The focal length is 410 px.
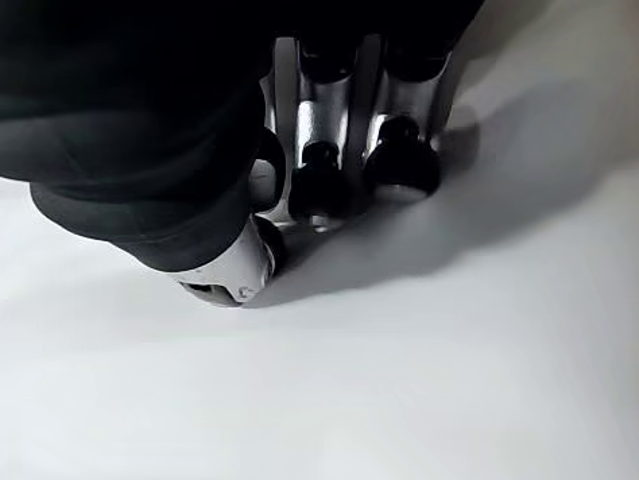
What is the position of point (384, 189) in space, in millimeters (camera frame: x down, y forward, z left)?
(-14, 119, -18)

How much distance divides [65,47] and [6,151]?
20 millimetres

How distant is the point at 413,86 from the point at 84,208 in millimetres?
89

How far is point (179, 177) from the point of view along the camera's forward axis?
0.06 meters

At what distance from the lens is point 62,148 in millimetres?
50

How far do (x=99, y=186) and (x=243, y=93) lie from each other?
0.03 meters

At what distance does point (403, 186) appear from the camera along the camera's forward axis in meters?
0.12

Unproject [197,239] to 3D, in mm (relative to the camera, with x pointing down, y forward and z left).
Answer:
(0, 76, 24)

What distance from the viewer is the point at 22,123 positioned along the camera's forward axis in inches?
1.84

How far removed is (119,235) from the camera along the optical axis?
0.07 metres

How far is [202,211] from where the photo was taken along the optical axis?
2.72 inches

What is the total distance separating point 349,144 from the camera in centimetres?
12.6

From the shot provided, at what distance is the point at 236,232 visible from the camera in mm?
87

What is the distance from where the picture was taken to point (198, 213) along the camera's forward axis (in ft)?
0.23

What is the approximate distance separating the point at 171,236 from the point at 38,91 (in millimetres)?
33

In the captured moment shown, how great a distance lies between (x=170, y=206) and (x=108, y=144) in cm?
1.7

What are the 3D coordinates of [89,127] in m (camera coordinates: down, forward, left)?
(-0.014, 0.049, 0.029)
